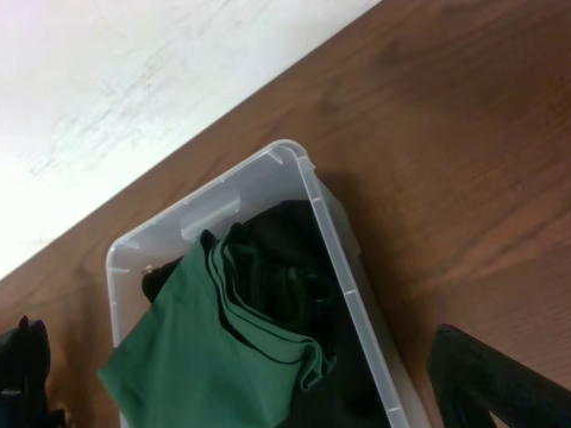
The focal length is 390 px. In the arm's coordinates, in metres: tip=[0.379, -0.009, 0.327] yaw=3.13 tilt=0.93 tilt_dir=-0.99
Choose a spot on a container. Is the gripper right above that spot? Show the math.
Container: pixel (330, 243)
Where the gripper would land: (458, 339)
Offset right in the picture ≈ -0.065 m
Offset up in the picture ≈ 0.075 m
Picture right, in the arm's axes = (cos(yaw), sin(yaw)) = (cos(3.13), sin(3.13)) = (-1.000, 0.012)
Picture up, in the arm's axes = (-sin(yaw), cos(yaw)) = (-0.012, -1.000)
Move = offset right * picture right + offset up * picture up = -0.065 * (-1.000, 0.012) + 0.075 * (-0.012, -1.000) = (0.064, -0.076) m
New position = tip + move = (0.379, -0.009) + (0.064, -0.076) = (0.443, -0.085) m
Distance to move = sqrt(0.064^2 + (-0.076)^2) = 0.099 m
Lined up (within 0.02 m)? 0.099 >= 0.02, so no
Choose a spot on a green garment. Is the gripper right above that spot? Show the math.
Green garment: pixel (206, 356)
Where the gripper would land: (458, 339)
Offset right in the picture ≈ -0.183 m
Offset up in the picture ≈ -0.015 m
Picture right, in the arm's axes = (cos(yaw), sin(yaw)) = (cos(3.13), sin(3.13)) = (-1.000, 0.012)
Picture up, in the arm's axes = (-sin(yaw), cos(yaw)) = (-0.012, -1.000)
Move = offset right * picture right + offset up * picture up = -0.183 * (-1.000, 0.012) + (-0.015) * (-0.012, -1.000) = (0.183, 0.013) m
New position = tip + move = (0.379, -0.009) + (0.183, 0.013) = (0.562, 0.004) m
Distance to move = sqrt(0.183^2 + 0.013^2) = 0.183 m
Lined up (within 0.02 m)? 0.183 >= 0.02, so no
